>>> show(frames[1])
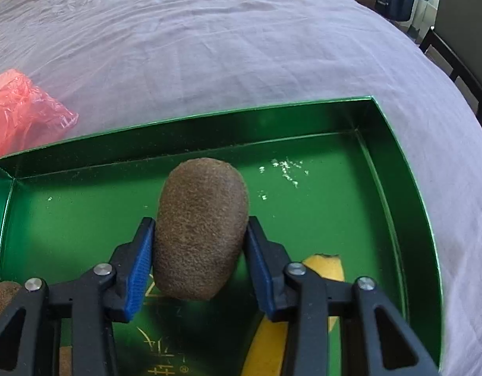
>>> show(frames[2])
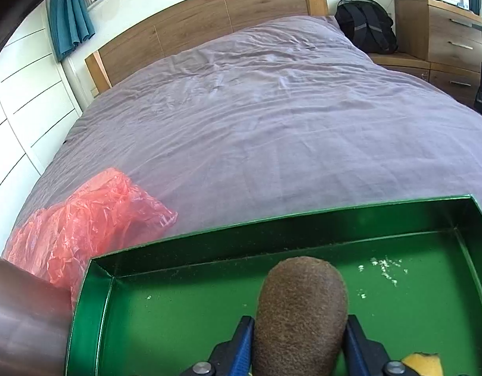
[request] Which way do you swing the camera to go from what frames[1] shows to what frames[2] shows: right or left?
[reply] left
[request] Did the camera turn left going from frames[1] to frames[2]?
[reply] yes
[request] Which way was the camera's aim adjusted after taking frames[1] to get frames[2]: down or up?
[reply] up
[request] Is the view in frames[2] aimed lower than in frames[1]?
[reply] no
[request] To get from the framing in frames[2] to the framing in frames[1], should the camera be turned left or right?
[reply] right
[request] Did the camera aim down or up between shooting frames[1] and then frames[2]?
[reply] up
